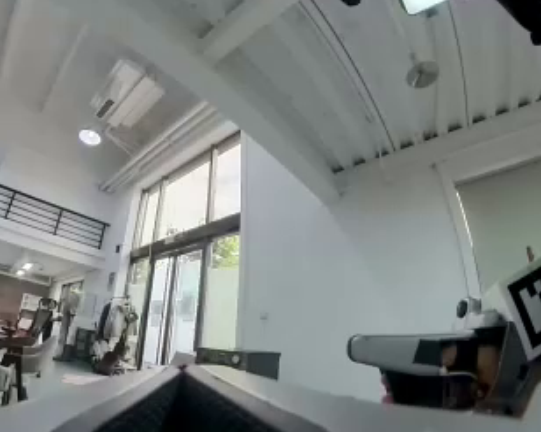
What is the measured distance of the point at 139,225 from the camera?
19.840 feet

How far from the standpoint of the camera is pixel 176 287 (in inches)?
175.85

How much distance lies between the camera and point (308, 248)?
9.956ft

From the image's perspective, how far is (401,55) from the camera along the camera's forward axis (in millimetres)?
1801

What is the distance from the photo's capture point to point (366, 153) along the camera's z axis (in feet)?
9.202

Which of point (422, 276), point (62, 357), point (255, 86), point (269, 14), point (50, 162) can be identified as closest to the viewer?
point (269, 14)

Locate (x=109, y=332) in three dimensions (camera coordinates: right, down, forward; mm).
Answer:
(-3025, 2311, 4182)

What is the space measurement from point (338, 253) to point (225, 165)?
9.511ft

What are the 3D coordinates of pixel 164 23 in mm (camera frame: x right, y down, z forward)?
(-519, -1104, 1243)

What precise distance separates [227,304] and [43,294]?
645.9 centimetres

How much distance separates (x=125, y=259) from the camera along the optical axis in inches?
217.79

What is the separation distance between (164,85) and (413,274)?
5311 mm

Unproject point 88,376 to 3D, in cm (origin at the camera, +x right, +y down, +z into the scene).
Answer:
(-286.5, 272.1, 320.5)

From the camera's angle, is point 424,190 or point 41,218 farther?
point 41,218

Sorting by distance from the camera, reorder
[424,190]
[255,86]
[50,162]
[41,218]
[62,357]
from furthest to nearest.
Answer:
[50,162], [41,218], [62,357], [424,190], [255,86]

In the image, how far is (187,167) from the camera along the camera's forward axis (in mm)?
5648

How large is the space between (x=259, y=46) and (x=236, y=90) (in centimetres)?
35.0

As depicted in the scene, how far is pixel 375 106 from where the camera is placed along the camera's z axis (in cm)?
222.5

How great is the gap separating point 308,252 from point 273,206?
0.811 meters

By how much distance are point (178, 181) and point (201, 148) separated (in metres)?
0.938

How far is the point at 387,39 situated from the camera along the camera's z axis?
1693 millimetres

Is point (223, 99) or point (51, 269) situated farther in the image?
point (51, 269)

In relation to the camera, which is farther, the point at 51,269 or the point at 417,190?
the point at 51,269
